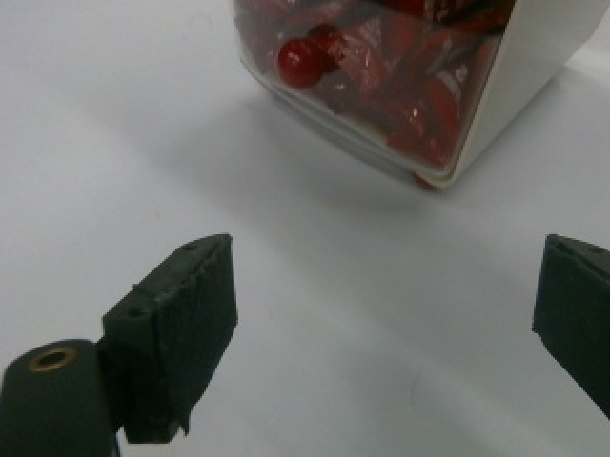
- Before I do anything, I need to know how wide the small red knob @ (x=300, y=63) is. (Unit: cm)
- Approx. 1.6 cm.
